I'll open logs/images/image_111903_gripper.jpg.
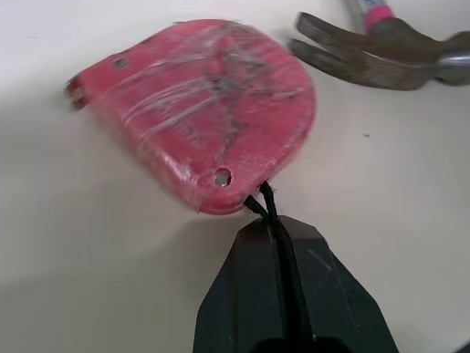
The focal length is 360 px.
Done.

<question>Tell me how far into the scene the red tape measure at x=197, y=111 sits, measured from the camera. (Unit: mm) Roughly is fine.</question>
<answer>Its depth is about 98 millimetres.</answer>
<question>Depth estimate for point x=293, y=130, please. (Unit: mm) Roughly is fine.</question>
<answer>It's 98 millimetres away.</answer>
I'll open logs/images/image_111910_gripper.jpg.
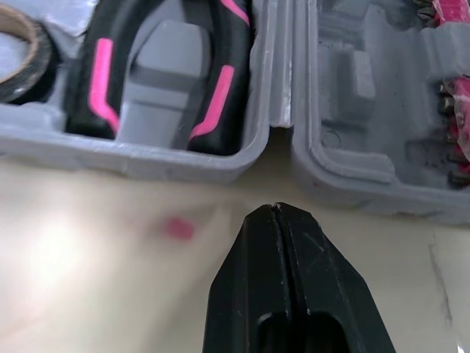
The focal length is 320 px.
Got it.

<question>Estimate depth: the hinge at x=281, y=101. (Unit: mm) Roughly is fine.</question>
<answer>Roughly 95 millimetres.</answer>
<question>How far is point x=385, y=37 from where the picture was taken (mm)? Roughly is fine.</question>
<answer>134 millimetres, roughly.</answer>
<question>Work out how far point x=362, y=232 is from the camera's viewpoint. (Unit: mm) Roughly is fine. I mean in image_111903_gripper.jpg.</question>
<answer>I'd say 99 millimetres.</answer>
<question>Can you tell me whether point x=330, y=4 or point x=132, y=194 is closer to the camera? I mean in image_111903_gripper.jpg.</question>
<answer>Point x=132, y=194 is closer.</answer>
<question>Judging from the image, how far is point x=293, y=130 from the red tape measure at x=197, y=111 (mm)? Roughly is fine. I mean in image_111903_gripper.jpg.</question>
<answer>It's about 27 millimetres.</answer>
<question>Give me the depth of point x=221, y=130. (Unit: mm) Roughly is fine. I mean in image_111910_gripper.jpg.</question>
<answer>Depth: 95 millimetres.</answer>
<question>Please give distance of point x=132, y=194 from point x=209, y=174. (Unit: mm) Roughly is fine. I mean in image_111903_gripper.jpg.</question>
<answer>Straight line: 25 millimetres.</answer>
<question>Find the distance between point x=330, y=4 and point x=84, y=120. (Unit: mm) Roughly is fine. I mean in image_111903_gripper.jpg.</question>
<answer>They're about 106 millimetres apart.</answer>
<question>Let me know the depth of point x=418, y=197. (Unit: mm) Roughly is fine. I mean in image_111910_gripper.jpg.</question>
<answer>Maybe 91 millimetres.</answer>
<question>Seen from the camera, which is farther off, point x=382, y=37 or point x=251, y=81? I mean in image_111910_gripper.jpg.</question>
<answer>Looks like point x=382, y=37.</answer>
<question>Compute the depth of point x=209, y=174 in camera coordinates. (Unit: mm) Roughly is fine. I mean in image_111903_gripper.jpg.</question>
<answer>That's 88 millimetres.</answer>
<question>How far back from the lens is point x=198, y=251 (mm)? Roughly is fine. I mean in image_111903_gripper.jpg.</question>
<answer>About 92 millimetres from the camera.</answer>
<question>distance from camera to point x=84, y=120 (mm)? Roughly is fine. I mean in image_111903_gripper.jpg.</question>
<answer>Point x=84, y=120 sits about 109 millimetres away.</answer>
